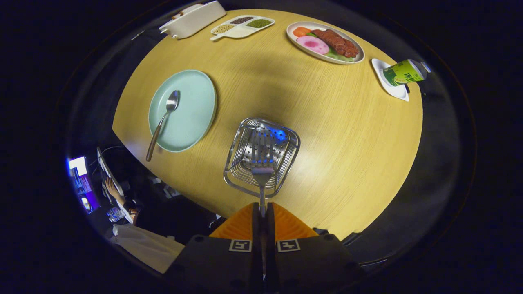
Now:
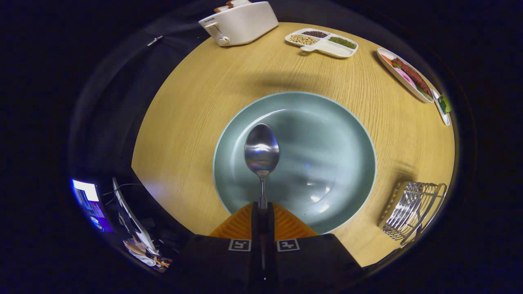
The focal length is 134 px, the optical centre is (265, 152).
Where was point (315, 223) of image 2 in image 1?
[187, 145]
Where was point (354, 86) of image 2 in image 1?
[233, 59]
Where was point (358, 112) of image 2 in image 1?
[225, 77]
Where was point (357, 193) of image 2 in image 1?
[207, 127]
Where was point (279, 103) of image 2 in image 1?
[179, 80]
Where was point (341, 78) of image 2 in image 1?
[227, 55]
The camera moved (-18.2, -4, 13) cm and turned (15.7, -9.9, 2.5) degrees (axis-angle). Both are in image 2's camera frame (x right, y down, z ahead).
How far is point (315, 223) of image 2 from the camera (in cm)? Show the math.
Same point in image 1: (187, 145)
Lens distortion: too large to triangulate
Depth: about 13.8 cm
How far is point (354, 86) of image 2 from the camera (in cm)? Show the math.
Same point in image 1: (233, 59)
Lens distortion: too large to triangulate
Depth: about 15.7 cm
